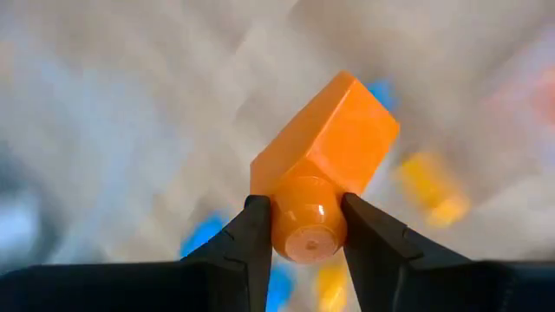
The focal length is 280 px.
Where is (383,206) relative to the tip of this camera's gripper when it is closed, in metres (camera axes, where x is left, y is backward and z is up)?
(-0.102, -0.205, -0.038)

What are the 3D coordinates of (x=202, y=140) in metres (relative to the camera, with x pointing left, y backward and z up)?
(0.099, -0.348, 0.019)

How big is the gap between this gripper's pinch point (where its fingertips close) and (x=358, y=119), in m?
0.04

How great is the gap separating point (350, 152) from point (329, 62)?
0.22m

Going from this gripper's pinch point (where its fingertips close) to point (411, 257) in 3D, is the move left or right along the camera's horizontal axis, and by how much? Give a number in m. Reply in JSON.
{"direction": "right", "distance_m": 0.017}

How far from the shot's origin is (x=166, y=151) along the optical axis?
0.36 meters

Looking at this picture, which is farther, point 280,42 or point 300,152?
point 280,42

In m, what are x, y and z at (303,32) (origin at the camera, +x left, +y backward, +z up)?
(-0.022, -0.304, 0.134)

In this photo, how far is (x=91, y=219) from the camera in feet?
1.33

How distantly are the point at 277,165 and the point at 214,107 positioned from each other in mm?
250

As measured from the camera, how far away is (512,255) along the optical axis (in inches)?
11.54

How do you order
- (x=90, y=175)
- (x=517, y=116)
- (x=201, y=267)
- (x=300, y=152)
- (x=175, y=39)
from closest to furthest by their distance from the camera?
(x=201, y=267)
(x=300, y=152)
(x=517, y=116)
(x=175, y=39)
(x=90, y=175)

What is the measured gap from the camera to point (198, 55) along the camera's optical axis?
0.33 metres

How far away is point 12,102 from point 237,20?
0.36 metres

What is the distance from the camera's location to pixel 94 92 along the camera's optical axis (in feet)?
1.22

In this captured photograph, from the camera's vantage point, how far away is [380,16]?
11.23 inches

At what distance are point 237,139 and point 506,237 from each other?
1.020 ft

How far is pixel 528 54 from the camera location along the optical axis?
0.26 metres

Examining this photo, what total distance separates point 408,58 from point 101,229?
45.5 cm

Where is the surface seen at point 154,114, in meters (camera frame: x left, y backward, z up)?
(0.162, -0.357, 0.053)

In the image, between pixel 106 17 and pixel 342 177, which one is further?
pixel 106 17

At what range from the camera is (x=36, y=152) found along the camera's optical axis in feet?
1.34

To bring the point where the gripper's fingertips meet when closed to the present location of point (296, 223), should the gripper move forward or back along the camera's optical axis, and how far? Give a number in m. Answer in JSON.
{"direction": "back", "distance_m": 0.023}

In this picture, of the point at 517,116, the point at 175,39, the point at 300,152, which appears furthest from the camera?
the point at 175,39

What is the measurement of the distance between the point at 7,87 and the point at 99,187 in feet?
0.65

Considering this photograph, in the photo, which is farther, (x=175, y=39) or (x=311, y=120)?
(x=175, y=39)

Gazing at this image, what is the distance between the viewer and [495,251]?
29.6 centimetres
